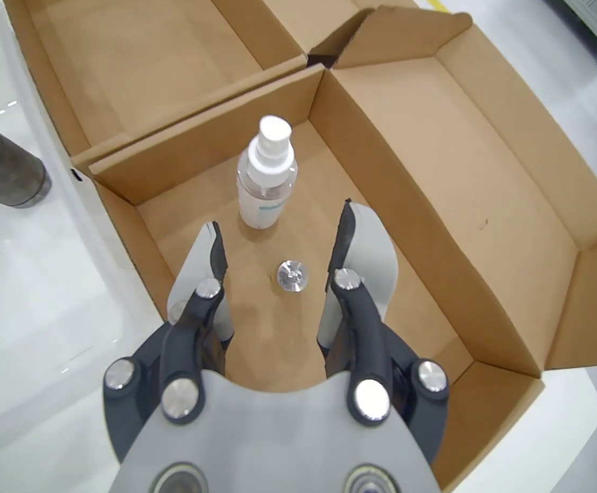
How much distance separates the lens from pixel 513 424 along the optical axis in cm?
19.2

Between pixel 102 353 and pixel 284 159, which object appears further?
pixel 102 353

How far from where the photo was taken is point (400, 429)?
0.057 meters

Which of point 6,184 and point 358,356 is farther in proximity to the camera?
point 6,184

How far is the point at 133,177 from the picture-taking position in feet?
0.633

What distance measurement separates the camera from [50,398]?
197 mm

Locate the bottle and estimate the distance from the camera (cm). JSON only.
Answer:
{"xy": [266, 186], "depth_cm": 15.1}

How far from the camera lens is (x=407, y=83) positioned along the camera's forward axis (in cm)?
25.4

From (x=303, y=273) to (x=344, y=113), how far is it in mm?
154

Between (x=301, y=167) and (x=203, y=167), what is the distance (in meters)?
0.098

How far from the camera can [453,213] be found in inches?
8.50

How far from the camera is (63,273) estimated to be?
0.699 ft

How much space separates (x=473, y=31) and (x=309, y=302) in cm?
39.0

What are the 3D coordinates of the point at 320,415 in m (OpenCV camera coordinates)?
(0.005, 0.037, 0.059)

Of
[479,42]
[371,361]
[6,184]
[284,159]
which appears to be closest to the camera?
[371,361]

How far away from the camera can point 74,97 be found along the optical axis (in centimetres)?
23.1

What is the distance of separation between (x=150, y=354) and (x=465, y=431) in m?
0.243

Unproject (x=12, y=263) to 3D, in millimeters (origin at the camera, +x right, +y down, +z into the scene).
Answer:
(-257, 17, 205)
